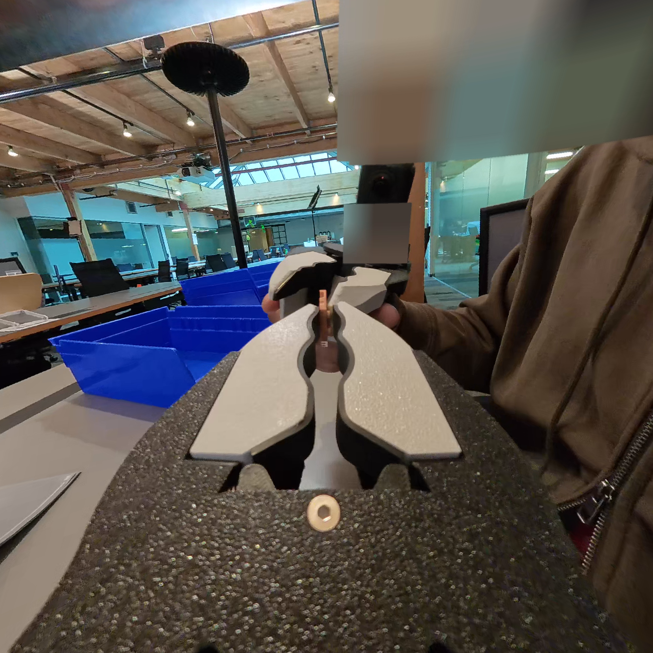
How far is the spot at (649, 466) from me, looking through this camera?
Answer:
0.157 m
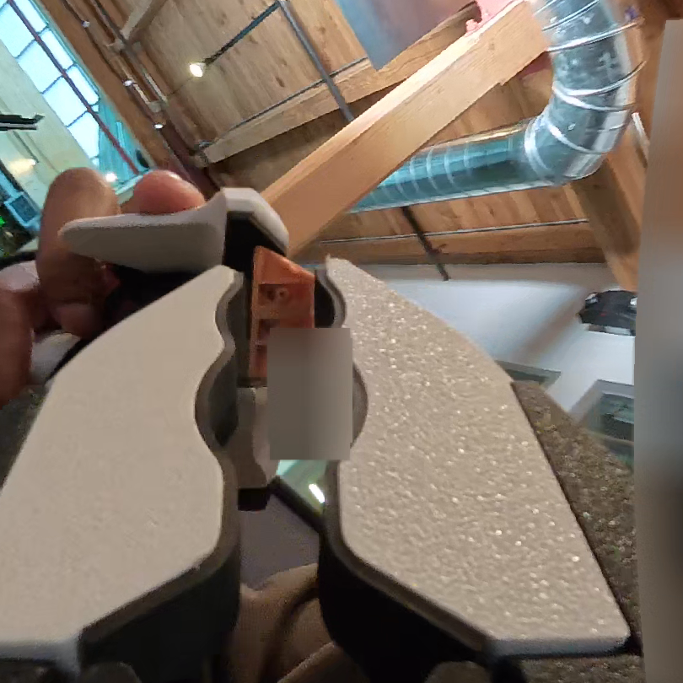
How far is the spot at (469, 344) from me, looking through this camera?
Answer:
0.106 m
